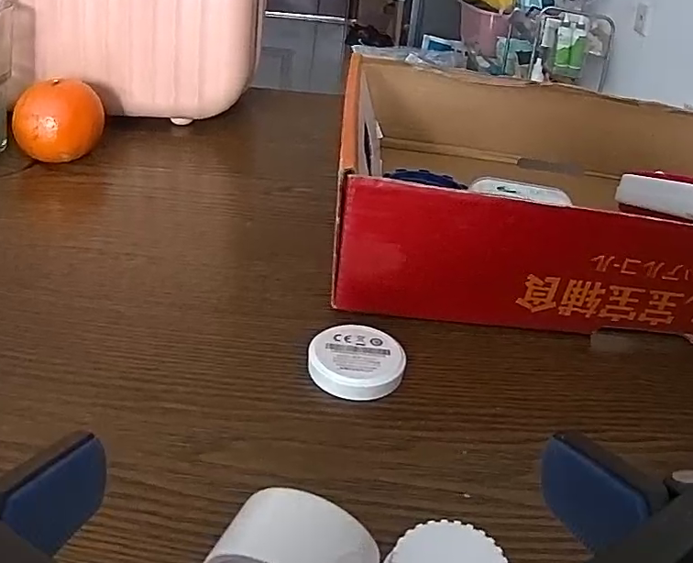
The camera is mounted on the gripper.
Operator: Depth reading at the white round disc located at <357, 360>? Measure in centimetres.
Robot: 27.9 cm
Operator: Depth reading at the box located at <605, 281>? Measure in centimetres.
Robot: 30.6 cm
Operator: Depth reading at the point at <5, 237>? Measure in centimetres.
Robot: 35.0 cm
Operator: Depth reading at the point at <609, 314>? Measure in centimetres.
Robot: 31.8 cm
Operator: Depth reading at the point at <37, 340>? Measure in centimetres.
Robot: 28.1 cm
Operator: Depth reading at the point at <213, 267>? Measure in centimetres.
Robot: 34.6 cm
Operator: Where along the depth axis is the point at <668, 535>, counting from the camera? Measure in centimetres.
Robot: 7.9 cm
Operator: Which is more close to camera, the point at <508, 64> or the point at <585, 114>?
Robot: The point at <585, 114>
